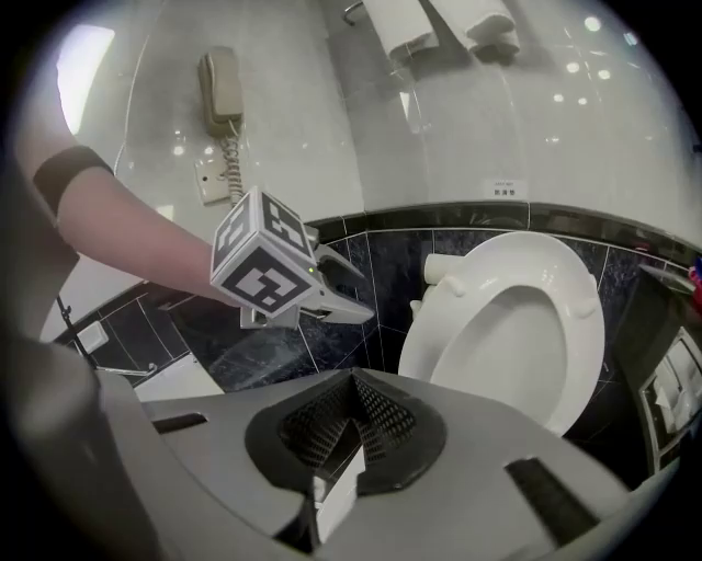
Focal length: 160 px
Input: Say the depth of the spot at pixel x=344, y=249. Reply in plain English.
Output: Looks like 498 millimetres.
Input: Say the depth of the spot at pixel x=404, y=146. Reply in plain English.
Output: Looks like 364 millimetres.
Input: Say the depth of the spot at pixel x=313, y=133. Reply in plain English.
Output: Looks like 346 millimetres.
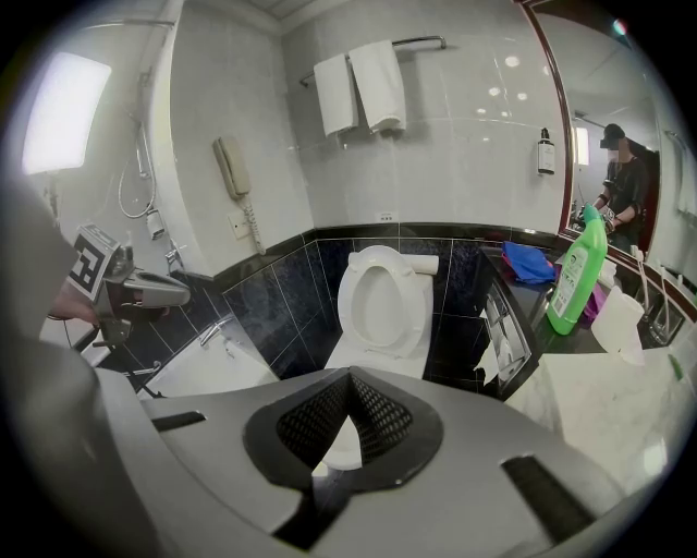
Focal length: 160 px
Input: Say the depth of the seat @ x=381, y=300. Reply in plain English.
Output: Looks like 641 millimetres.
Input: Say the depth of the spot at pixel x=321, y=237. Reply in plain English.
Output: Looks like 888 millimetres.
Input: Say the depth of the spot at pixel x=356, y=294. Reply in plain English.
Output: Looks like 641 millimetres.
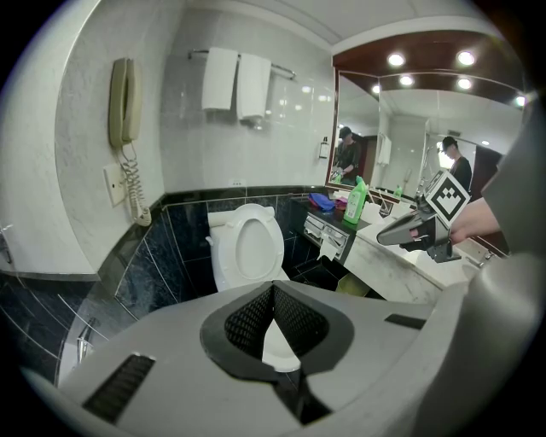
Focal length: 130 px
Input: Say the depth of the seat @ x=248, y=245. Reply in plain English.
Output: Looks like 662 millimetres.
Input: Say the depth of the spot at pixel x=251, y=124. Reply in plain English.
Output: Looks like 628 millimetres.
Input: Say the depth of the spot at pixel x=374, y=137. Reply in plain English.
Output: Looks like 846 millimetres.
